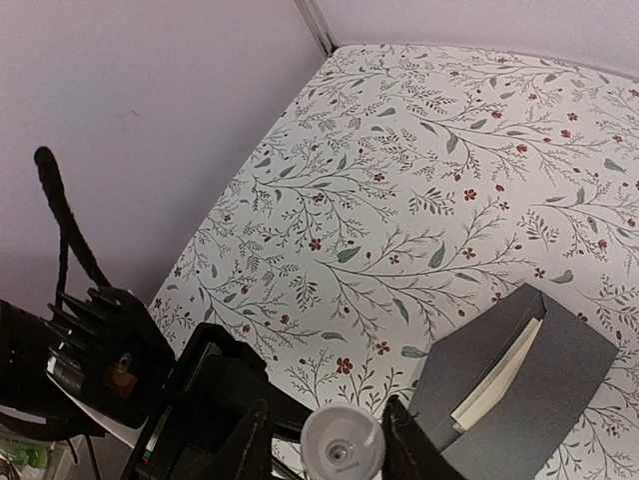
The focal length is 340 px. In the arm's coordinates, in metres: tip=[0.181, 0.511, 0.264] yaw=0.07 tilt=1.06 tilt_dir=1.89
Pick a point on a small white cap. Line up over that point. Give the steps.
Small white cap: at (342, 444)
Going straight down, the gripper lands at: (429, 418)
Offset right in the image ≈ 0.007 m, after correcting for the viewing angle (in raw pixels, the point is left of the landing spot)
Offset up in the image ≈ -0.011 m
Image right, in the arm's axes = (cos(yaw), sin(yaw)) = (cos(0.07), sin(0.07)) = (0.998, 0.070)
Image up, in the arm's axes = (-sin(yaw), cos(yaw)) = (-0.070, 0.998)
Move = offset right * image right + offset up * image up = 0.007 * (0.998, 0.070) + (-0.011) * (-0.070, 0.998) = (0.008, -0.010) m
Target = tip + move = (0.181, 0.511) + (0.008, -0.010) = (0.189, 0.501) m
Length of the move = sqrt(0.008^2 + (-0.010)^2) = 0.013 m
Lined up to begin with (within 0.02 m)? 0.013 < 0.02, so yes
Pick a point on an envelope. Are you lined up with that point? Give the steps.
Envelope: at (509, 445)
Going straight down, the gripper lands at: (429, 418)
Offset right in the image ≈ 0.075 m
Offset up in the image ≈ -0.040 m
Image right, in the arm's axes = (cos(yaw), sin(yaw)) = (cos(0.07), sin(0.07)) = (0.998, 0.070)
Image up, in the arm's axes = (-sin(yaw), cos(yaw)) = (-0.070, 0.998)
Move = offset right * image right + offset up * image up = 0.075 * (0.998, 0.070) + (-0.040) * (-0.070, 0.998) = (0.078, -0.035) m
Target = tip + move = (0.181, 0.511) + (0.078, -0.035) = (0.259, 0.476) m
Length of the move = sqrt(0.078^2 + (-0.035)^2) = 0.085 m
Lined up (within 0.02 m)? 0.085 >= 0.02, so no
